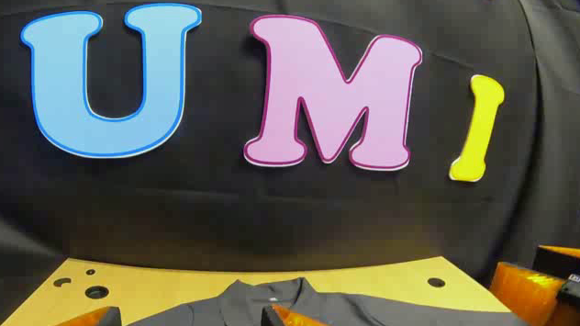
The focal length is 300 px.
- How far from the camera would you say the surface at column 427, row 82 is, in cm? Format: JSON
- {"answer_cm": 53.8}
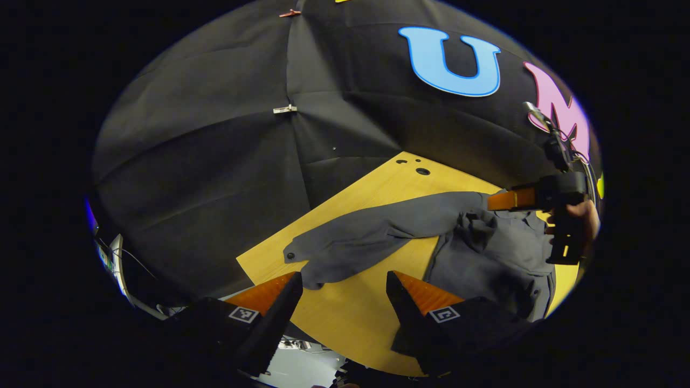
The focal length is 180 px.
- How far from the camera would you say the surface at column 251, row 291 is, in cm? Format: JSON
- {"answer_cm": 9.9}
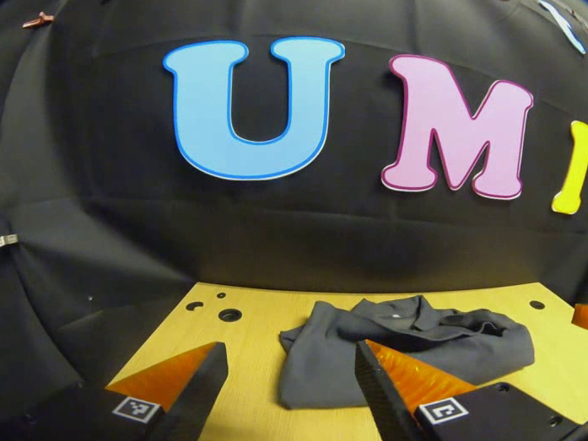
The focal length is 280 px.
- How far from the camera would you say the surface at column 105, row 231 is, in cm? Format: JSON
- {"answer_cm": 55.7}
